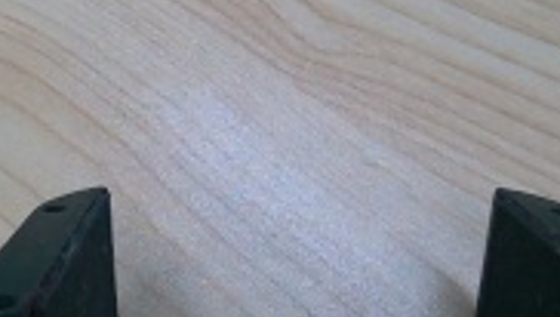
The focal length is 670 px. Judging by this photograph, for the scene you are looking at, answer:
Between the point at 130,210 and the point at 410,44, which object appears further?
the point at 410,44

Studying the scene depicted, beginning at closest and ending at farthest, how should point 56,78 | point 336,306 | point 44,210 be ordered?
point 44,210 < point 336,306 < point 56,78

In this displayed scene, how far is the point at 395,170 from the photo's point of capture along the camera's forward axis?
12.4 centimetres

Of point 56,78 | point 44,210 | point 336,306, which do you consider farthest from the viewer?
point 56,78

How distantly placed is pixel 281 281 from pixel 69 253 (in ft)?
0.147

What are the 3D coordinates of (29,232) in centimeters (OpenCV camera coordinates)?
(-3.0, 0.9, 7.9)

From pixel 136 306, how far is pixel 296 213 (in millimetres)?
32

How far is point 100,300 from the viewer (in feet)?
0.277

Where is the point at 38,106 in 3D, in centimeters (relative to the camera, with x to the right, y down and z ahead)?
(-4.7, -1.0, 12.8)

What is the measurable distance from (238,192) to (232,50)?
1.30 inches

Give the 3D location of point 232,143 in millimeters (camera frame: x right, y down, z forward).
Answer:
(-9, -3, 125)

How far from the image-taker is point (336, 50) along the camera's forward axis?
13.9 centimetres

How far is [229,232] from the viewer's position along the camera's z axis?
0.115 m

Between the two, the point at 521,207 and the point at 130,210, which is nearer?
the point at 521,207

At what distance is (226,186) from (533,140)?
58mm

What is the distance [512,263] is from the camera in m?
0.086

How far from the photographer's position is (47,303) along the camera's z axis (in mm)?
65

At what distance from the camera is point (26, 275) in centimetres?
6.9

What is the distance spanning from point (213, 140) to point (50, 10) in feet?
0.158

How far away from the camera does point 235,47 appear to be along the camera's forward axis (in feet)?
0.453

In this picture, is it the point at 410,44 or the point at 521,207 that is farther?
the point at 410,44

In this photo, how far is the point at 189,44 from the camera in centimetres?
13.8
